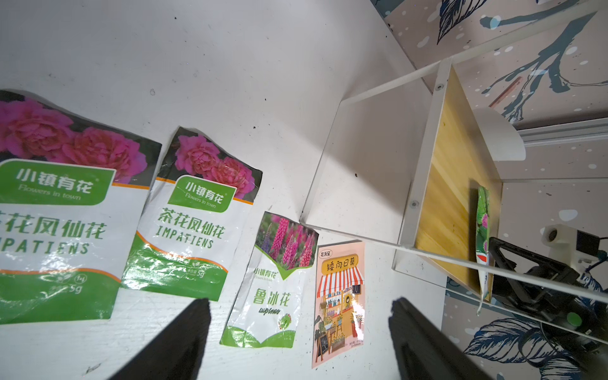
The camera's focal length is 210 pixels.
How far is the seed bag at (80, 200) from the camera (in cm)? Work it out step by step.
Actual size ≈ 15.1 cm
Opposite edges: (80, 118), (80, 319)
Apparent size = 319 - 118 = 201 px
Depth = focal length · actual size / apparent size = 210 · 15.1 / 201 = 15.8 cm
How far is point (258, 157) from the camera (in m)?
0.27
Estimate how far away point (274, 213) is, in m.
0.28
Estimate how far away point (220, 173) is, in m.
0.23
